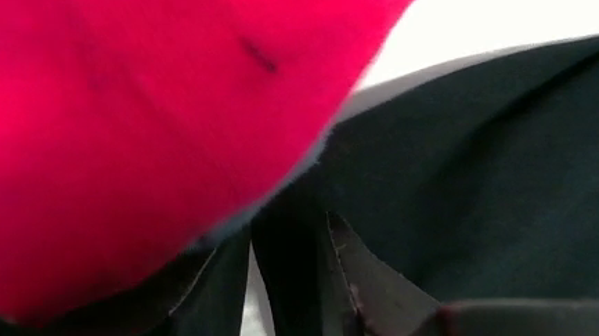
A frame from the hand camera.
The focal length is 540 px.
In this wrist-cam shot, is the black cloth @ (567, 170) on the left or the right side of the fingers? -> Pretty sure it's right.
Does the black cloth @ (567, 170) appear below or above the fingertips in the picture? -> In the picture, the black cloth @ (567, 170) is above the fingertips.
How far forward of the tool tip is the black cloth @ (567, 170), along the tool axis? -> 1.0 in ahead.
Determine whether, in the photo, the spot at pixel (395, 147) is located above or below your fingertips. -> In the photo, the spot at pixel (395, 147) is above the fingertips.
